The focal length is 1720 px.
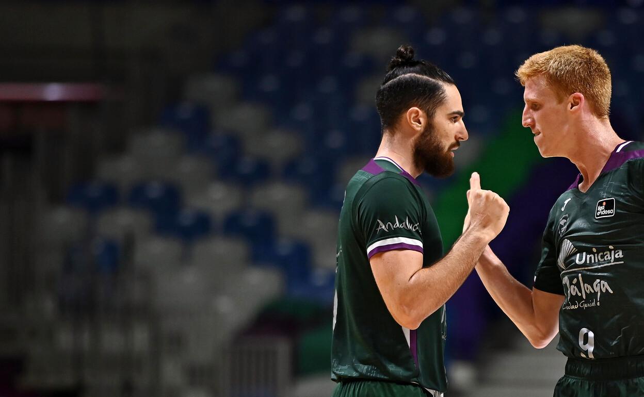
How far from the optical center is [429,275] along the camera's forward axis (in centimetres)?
549

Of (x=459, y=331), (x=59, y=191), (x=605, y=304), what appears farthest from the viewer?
(x=59, y=191)

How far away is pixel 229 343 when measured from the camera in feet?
47.5

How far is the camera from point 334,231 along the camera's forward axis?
54.7 ft

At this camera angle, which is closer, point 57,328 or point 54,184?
point 57,328

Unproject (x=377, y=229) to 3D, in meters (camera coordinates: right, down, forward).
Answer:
(0.18, 0.10, 5.62)

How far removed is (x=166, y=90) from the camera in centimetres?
2198

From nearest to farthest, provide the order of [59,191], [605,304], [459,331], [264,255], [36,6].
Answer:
[605,304]
[459,331]
[264,255]
[59,191]
[36,6]

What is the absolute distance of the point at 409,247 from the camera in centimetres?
555

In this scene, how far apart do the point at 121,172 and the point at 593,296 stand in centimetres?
1419

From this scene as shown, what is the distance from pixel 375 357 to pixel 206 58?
17.3m

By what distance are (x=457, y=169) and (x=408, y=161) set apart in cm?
984

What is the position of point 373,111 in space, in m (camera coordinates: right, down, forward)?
(0.56, -0.93, 18.53)

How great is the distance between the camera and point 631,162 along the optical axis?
227 inches

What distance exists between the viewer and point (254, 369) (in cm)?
1413

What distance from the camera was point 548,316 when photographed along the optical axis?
256 inches

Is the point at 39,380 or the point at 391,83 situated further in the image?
the point at 39,380

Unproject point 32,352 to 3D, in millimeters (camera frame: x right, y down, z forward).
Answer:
(-2710, 1445, 16125)

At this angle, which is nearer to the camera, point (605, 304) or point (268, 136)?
point (605, 304)

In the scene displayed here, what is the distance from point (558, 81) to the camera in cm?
607

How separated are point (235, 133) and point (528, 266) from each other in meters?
6.12

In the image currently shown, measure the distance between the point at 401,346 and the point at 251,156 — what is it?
13.6 metres

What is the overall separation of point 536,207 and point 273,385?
8.55 ft
